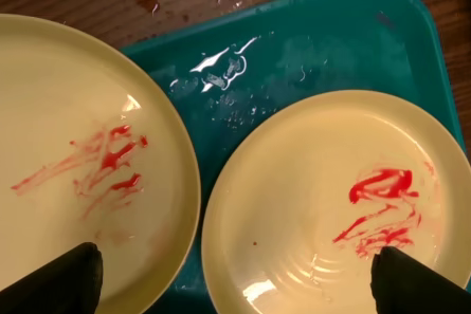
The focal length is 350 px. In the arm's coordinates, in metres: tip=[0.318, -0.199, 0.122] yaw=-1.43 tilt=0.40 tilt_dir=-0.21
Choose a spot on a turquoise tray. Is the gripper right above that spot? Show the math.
Turquoise tray: pixel (344, 37)
Spot straight below the gripper: (209, 177)
Offset right in the picture ~ 0.089 m
Offset up in the picture ~ 0.090 m
Picture right, in the arm's axes = (cos(yaw), sin(yaw)) = (cos(-1.43), sin(-1.43)) = (0.140, -0.990)
Picture up, in the arm's axes = (-sin(yaw), cos(yaw)) = (0.990, 0.140)
Move = offset right * picture right + offset up * picture up = 0.089 * (0.140, -0.990) + 0.090 * (0.990, 0.140) = (0.102, -0.076) m
New position = tip + move = (0.318, -0.199) + (0.102, -0.076) = (0.420, -0.275) m
Distance to move = sqrt(0.102**2 + (-0.076)**2) = 0.127 m
Lined up (within 0.02 m)? 0.127 >= 0.02, so no
